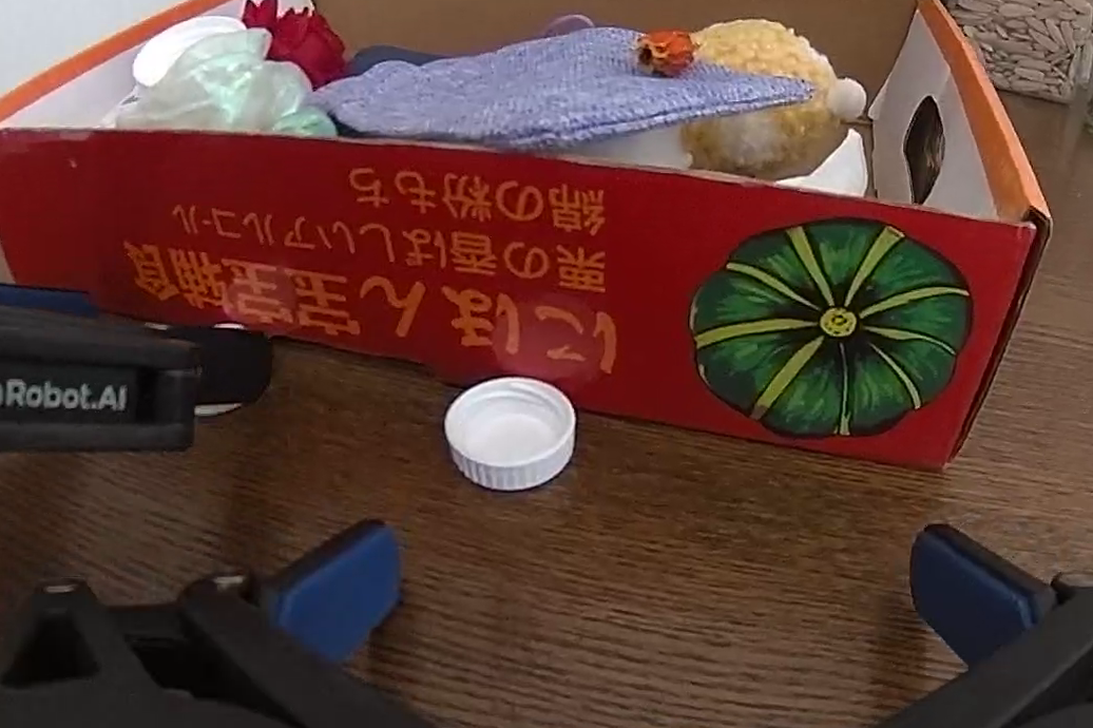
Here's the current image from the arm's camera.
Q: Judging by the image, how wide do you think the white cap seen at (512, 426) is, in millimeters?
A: 30 millimeters
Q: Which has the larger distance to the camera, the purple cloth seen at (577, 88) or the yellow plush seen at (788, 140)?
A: the yellow plush
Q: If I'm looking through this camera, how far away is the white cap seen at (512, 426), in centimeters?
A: 17.8 centimeters
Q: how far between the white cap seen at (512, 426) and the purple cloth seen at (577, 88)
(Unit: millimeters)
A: 79 millimeters
